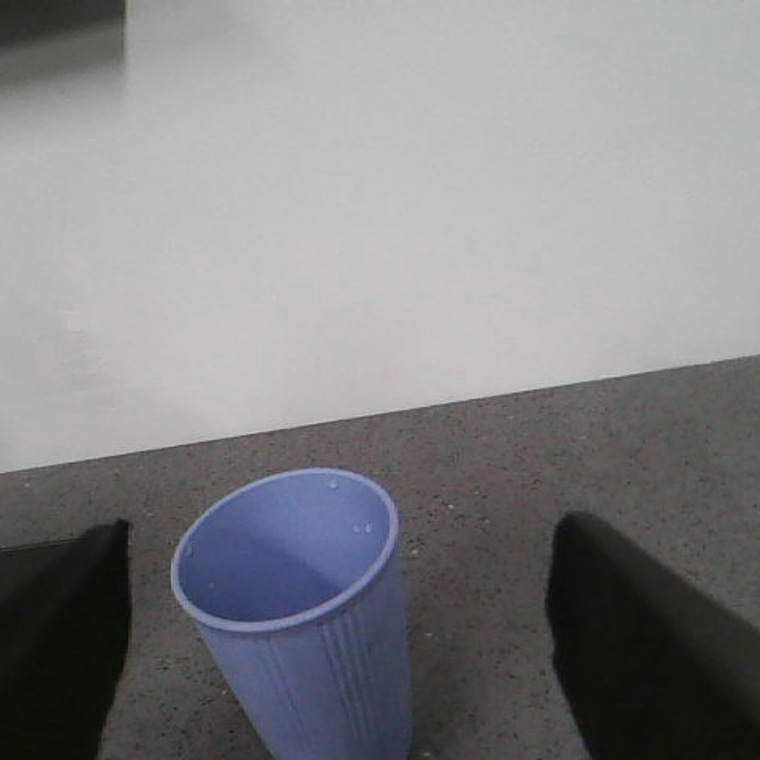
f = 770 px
Q1. How much more forward travel do the fingers need to be level with the light blue ribbed cup located at (287,573)?
A1. 7.1 in

Q2. How far do the fingertips need to slide left or right to match up with the light blue ribbed cup located at (287,573)?
A2. Left: 0.9 in

Q3. how far is the light blue ribbed cup located at (287,573) off the gripper line vertically in the hand cam
A3. Down: 5.1 in

